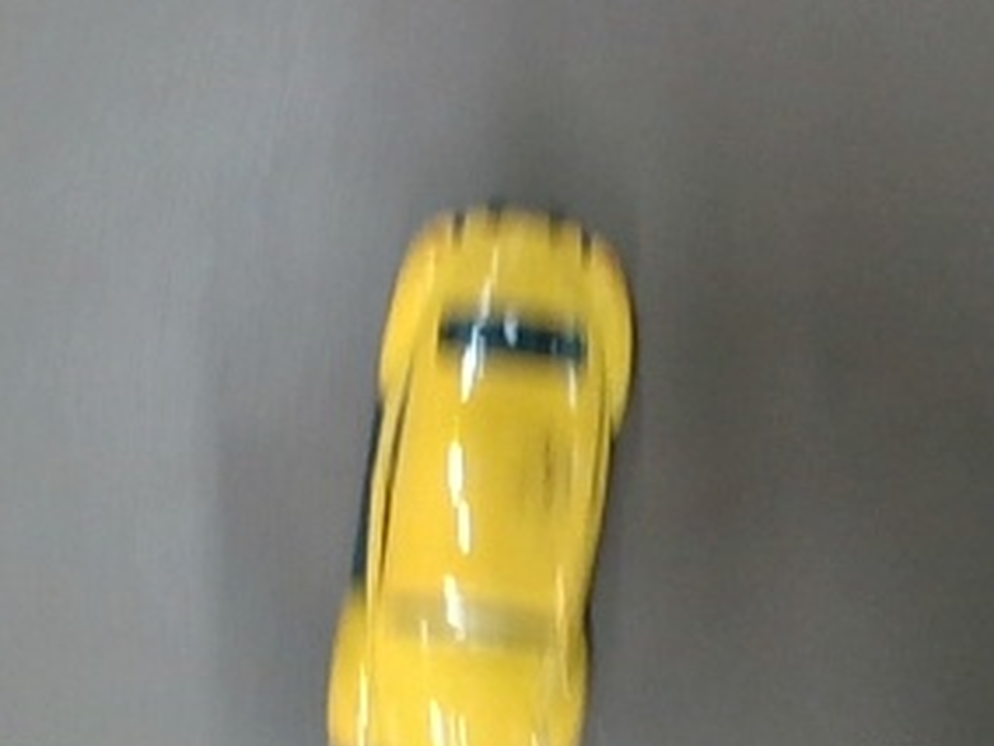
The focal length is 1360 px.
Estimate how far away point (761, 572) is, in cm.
26.8
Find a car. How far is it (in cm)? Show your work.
Position in the image: (505, 351)
Edge pixels: (367, 487), (599, 520)
Size in pixels = √((599 - 367)² + (520 - 487)²) = 234 px
True size ≈ 4.0 cm
Depth = focal length × true size / size in pixels = 1360 × 4.0 / 234 = 23.2 cm
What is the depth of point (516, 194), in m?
0.263
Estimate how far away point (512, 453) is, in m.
0.225
